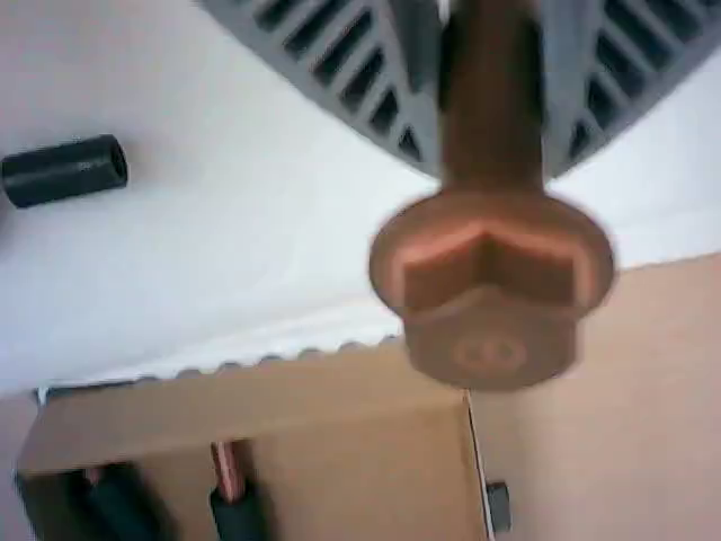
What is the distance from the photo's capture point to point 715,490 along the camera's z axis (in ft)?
0.926

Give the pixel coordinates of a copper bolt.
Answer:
[492, 225]
